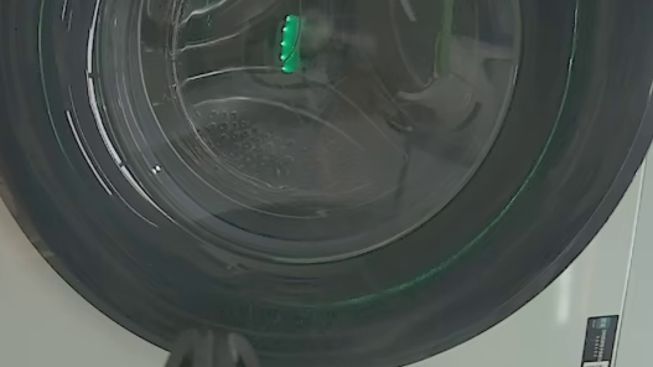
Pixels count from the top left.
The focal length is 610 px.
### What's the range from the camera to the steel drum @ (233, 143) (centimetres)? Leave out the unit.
50.0

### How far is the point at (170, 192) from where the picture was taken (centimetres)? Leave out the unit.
48.6

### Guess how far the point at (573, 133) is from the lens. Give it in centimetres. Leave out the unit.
44.2

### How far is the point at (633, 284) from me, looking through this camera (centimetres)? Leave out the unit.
50.3

